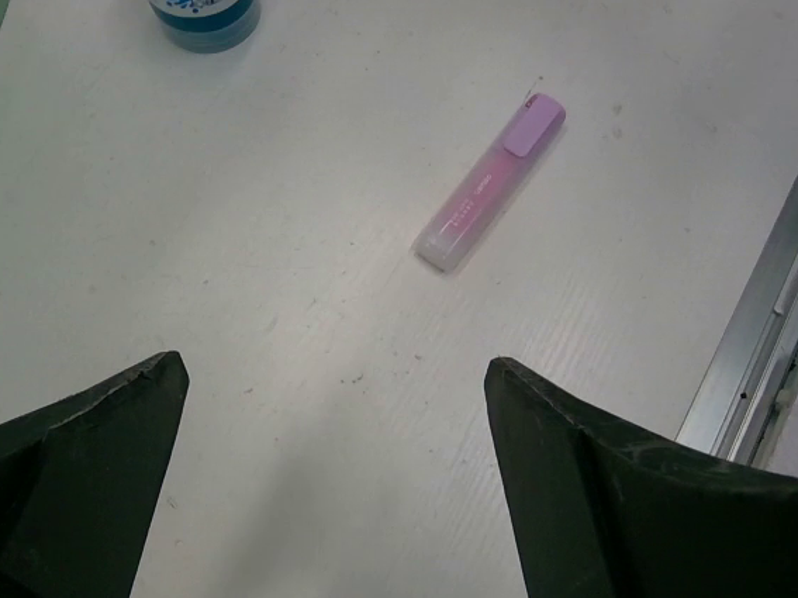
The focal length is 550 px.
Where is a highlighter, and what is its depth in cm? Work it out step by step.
Location: (490, 180)
Opposite edges: (429, 263), (556, 101)
Span in pixels = sqrt((556 - 429)^2 + (263 - 101)^2) = 206 px
Real span: about 11.6 cm
Depth = focal length * real span / span in pixels = 550 * 11.6 / 206 = 31.0 cm
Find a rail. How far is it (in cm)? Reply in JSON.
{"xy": [757, 329], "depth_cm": 29.3}
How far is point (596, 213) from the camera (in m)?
0.308
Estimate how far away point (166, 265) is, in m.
0.303
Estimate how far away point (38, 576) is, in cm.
8.3
